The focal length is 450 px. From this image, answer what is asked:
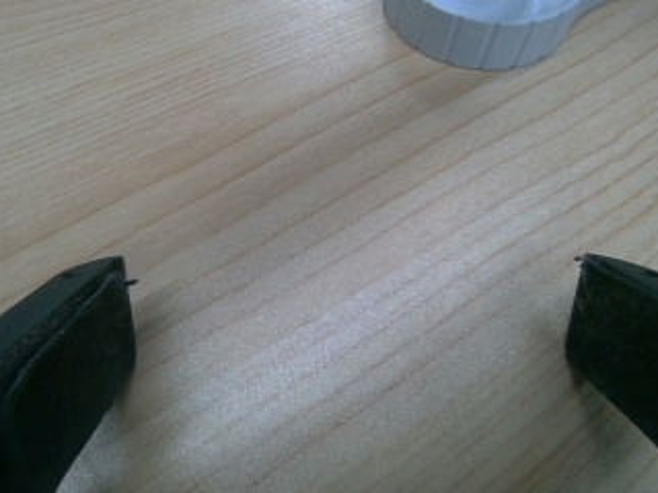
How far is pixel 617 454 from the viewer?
8.8cm

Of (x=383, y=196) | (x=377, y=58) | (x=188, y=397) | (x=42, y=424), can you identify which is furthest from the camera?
(x=377, y=58)

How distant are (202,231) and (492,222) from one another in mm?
70

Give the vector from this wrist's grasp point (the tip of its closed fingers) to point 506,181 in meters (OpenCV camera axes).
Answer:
(0.042, -0.024, 0.002)

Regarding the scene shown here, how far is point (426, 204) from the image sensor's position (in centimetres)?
11.2

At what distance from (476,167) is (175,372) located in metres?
0.088

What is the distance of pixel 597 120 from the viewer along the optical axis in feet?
0.415

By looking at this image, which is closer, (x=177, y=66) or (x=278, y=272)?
(x=278, y=272)

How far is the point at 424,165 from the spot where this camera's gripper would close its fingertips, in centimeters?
3.6

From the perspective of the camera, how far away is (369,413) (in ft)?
0.292

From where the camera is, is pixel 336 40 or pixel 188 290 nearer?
pixel 188 290

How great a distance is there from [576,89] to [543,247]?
0.181 feet

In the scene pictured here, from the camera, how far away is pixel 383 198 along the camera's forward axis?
0.368 feet

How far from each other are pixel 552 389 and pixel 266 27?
12.6 cm

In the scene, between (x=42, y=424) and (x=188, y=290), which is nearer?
(x=42, y=424)

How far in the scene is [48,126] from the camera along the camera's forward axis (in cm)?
11.8

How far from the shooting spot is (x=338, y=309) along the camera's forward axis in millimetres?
99

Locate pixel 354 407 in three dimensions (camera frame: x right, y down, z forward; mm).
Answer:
(5, 32, 89)

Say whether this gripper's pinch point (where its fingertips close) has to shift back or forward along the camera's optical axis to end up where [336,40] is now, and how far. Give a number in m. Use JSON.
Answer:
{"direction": "forward", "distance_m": 0.023}

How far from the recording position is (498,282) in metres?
0.103

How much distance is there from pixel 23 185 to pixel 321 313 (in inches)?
3.26

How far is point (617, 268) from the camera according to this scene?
0.255 feet

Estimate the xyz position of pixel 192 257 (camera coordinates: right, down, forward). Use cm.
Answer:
(-3.2, 0.3, 10.2)

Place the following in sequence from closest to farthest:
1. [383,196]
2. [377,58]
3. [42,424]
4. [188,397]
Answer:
[42,424] < [188,397] < [383,196] < [377,58]

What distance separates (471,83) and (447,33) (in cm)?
1.5

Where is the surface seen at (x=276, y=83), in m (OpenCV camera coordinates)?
(-0.015, -0.047, 0.128)

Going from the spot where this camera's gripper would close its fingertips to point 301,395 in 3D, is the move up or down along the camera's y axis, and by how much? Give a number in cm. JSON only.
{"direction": "down", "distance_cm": 2.3}
